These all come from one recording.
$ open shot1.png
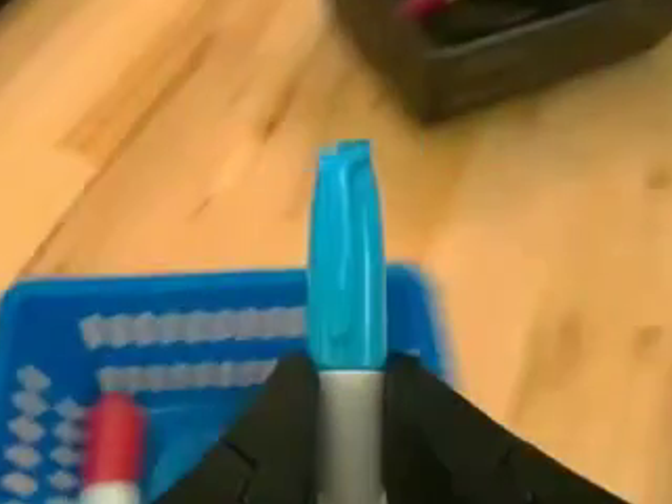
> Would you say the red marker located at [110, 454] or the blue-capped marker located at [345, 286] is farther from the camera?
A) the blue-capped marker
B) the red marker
B)
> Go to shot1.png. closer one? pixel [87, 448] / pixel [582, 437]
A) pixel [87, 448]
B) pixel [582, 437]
A)
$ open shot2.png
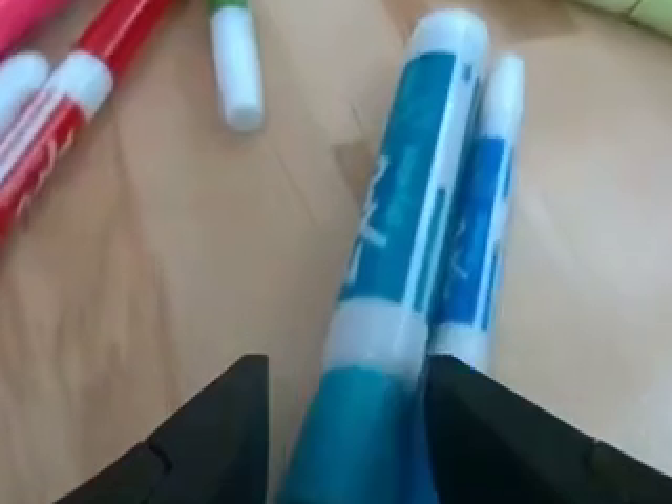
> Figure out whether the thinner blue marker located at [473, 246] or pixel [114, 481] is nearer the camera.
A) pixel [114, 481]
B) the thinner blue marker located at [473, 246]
A)
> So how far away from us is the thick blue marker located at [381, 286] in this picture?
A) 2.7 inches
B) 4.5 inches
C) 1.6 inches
B)
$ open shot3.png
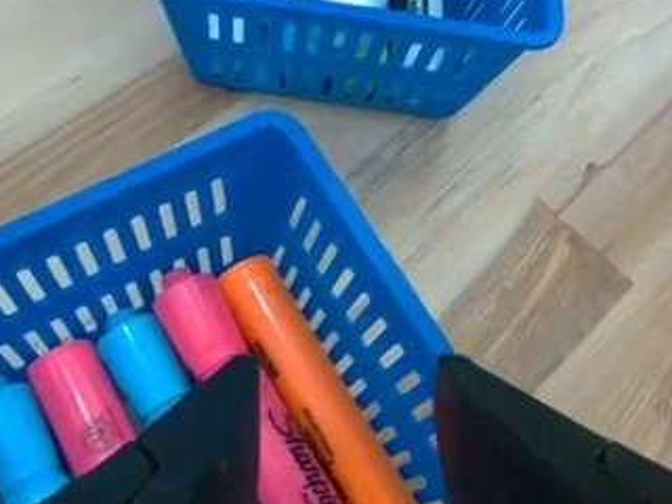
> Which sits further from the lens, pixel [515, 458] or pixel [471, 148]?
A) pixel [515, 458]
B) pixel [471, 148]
B)
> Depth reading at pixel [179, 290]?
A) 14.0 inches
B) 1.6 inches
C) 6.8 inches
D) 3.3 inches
C)
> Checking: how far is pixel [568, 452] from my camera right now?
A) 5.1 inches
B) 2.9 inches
B)
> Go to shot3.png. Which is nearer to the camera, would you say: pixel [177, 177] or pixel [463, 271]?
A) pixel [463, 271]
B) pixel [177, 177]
B)
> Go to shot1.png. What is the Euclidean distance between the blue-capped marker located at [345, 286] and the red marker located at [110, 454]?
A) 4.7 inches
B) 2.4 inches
A)
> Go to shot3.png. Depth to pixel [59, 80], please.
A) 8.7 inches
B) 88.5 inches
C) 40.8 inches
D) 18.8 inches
A)
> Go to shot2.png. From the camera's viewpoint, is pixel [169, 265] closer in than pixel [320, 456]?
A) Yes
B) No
B)
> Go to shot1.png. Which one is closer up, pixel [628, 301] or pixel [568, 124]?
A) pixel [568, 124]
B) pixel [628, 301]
B)
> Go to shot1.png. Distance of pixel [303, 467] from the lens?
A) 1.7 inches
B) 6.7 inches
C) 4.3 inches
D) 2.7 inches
D)
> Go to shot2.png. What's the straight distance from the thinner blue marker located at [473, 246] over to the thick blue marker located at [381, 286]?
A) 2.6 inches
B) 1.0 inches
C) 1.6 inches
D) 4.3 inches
B)
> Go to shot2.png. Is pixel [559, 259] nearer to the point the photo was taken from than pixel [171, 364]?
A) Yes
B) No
B)
